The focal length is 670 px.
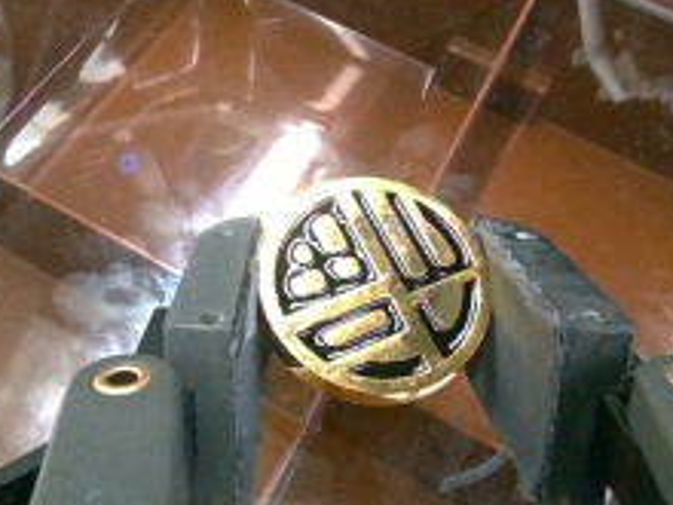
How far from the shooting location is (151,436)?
0.198 feet

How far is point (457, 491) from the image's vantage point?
16.6 centimetres

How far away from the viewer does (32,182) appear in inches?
7.36

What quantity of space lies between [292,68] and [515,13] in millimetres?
71

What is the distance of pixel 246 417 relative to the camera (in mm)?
79

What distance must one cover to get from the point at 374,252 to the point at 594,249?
0.130 metres

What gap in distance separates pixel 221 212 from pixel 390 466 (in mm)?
83

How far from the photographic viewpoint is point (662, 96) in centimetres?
19.1

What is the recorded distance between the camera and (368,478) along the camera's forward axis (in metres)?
0.165

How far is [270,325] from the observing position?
87mm

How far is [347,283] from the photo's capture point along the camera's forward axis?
0.090 meters

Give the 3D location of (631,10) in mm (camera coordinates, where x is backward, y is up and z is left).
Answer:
(-175, 63, -77)

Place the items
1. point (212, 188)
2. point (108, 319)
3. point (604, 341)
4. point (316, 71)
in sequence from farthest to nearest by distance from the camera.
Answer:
point (316, 71) > point (212, 188) > point (108, 319) > point (604, 341)

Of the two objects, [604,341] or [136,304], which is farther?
[136,304]

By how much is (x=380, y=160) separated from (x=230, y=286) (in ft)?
0.428

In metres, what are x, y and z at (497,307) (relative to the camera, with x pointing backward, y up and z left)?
(-0.090, -0.007, -0.021)

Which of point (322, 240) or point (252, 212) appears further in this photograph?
point (252, 212)
